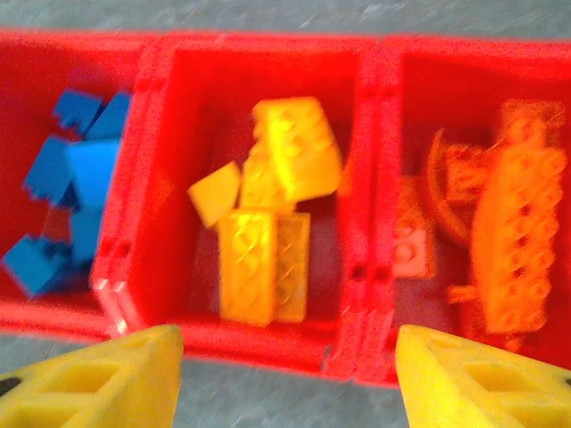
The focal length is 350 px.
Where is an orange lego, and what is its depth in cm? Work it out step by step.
Position in the image: (415, 247)
Endpoints: (413, 176), (413, 277)
Apparent size = 277 - 176 = 101 px
Real size ≈ 6.4 cm
Distance from the camera = focal length · real size / apparent size = 350 · 6.4 / 101 = 22.2 cm
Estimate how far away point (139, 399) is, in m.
0.07
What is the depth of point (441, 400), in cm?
6.8
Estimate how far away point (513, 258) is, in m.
0.18
